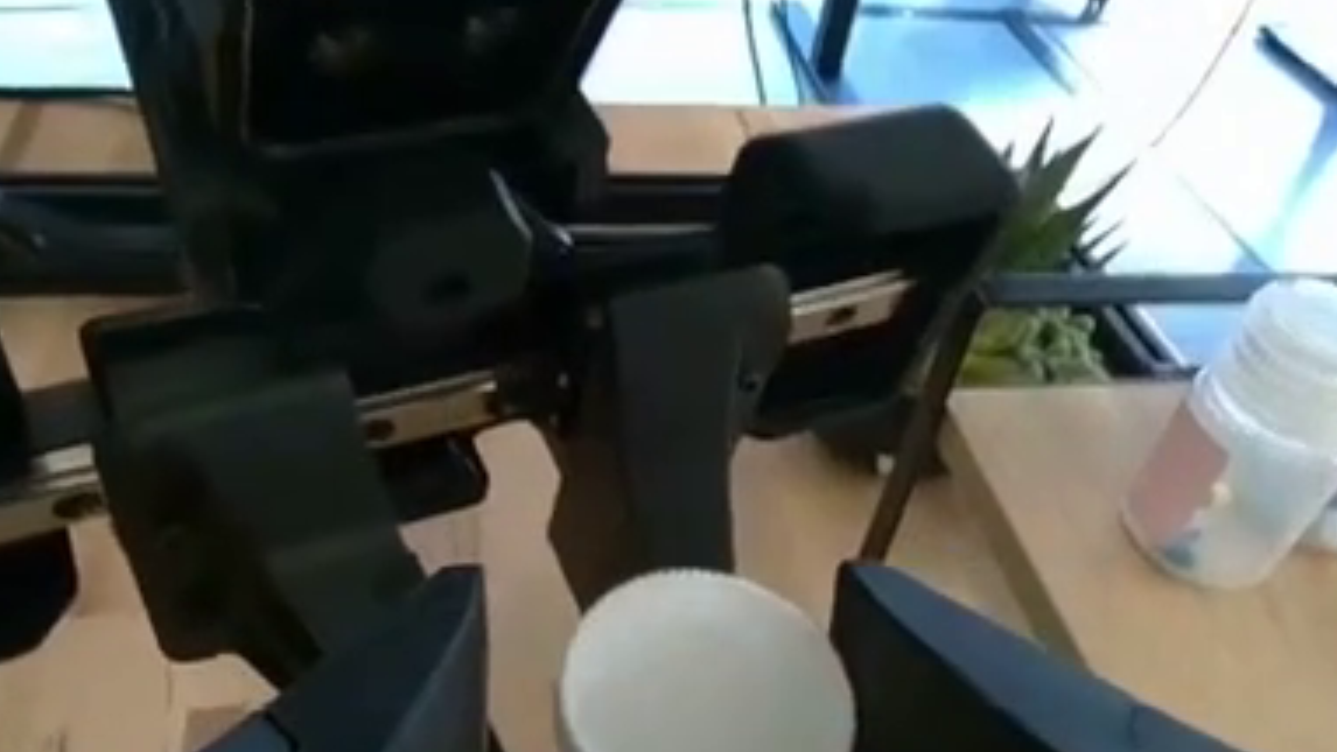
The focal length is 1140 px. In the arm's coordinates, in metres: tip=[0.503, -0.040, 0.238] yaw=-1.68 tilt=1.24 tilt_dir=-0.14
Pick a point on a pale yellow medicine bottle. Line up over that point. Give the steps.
Pale yellow medicine bottle: pixel (701, 687)
Where the gripper would land: (684, 606)
Offset right in the image ~ 0.001 m
Offset up in the image ~ -0.008 m
Image right, in the arm's axes = (cos(yaw), sin(yaw)) = (cos(-1.68), sin(-1.68)) = (-0.109, -0.994)
Image up, in the arm's axes = (-sin(yaw), cos(yaw)) = (0.994, -0.109)
Move = offset right * image right + offset up * image up = 0.001 * (-0.109, -0.994) + (-0.008) * (0.994, -0.109) = (-0.008, 0.000) m
Target = tip + move = (0.503, -0.040) + (-0.008, 0.000) = (0.495, -0.040) m
Distance to move = sqrt((-0.008)**2 + 0.000**2) = 0.008 m
Already lined up (within 0.02 m)? 0.008 < 0.02, so yes
